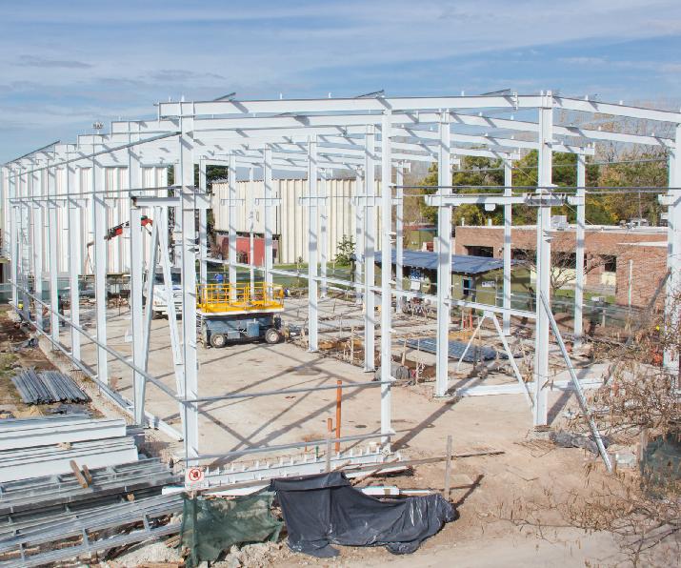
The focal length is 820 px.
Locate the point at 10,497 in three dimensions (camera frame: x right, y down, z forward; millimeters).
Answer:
(-4352, 2803, 10859)

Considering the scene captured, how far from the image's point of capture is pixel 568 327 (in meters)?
24.6

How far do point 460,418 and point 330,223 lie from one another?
103 feet

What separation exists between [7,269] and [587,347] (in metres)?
26.8

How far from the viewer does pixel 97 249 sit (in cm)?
1747

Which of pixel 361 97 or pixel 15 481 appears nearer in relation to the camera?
pixel 15 481

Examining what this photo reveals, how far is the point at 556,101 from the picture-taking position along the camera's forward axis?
15891 mm

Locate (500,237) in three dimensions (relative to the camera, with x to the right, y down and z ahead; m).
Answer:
(6.61, -1.91, 34.09)

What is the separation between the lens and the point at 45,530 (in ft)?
33.7

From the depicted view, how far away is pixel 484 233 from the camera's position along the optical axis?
3534 centimetres

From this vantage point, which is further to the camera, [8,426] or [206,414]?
[206,414]

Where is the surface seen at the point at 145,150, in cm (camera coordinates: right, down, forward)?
(-628, -430, 2652)

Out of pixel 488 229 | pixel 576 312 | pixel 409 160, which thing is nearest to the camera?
pixel 576 312

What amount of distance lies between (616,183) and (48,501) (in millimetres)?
32927

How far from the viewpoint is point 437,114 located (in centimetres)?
1730

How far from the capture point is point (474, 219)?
45656 millimetres

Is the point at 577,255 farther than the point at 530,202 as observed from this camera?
Yes

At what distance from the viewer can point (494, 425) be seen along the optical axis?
15.7m

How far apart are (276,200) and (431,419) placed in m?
10.9

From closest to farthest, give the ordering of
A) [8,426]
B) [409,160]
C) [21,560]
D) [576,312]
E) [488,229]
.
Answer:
1. [21,560]
2. [8,426]
3. [576,312]
4. [409,160]
5. [488,229]

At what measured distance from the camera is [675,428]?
889 cm

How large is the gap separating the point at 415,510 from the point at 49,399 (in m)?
9.43

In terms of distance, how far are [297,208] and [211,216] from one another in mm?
11309
